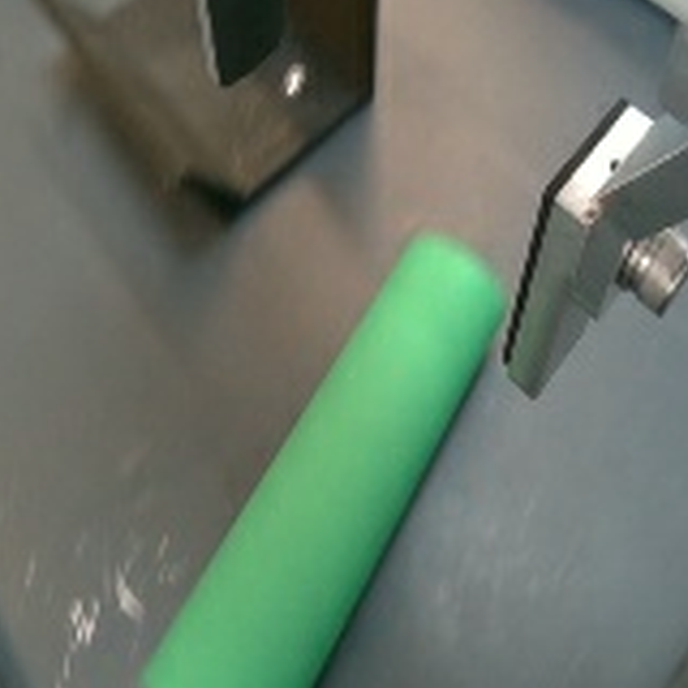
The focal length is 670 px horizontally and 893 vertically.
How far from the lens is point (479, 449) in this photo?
247 millimetres

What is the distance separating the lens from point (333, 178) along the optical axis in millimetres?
298

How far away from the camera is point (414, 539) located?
233mm

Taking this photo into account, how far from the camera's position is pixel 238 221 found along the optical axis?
28.8 cm

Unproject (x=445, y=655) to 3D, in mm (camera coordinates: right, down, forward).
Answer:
(33, 75, 218)

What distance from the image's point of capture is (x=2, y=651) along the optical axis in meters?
0.218

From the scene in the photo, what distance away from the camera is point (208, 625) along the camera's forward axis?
0.195 meters

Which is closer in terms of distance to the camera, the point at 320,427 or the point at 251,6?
the point at 251,6

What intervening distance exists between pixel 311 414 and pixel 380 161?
113 mm

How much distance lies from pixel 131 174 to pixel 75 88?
5.4 cm

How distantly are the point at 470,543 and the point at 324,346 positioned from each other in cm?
7.9

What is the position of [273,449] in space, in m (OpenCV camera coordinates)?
(-0.026, 0.029, 0.247)

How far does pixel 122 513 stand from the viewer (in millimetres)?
237

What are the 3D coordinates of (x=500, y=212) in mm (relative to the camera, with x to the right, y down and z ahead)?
(68, -43, 290)

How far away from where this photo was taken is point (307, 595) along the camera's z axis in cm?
19.9

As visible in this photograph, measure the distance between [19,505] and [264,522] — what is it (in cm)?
9.5

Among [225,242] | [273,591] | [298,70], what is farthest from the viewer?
[298,70]

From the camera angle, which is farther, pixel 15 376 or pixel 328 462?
pixel 15 376

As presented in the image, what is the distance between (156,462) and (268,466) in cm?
4.1

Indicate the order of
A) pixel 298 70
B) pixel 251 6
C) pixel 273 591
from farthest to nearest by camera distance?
pixel 298 70 > pixel 273 591 > pixel 251 6

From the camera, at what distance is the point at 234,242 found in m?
0.283

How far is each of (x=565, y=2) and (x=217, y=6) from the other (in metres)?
0.271

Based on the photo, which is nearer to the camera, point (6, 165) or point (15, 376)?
point (15, 376)
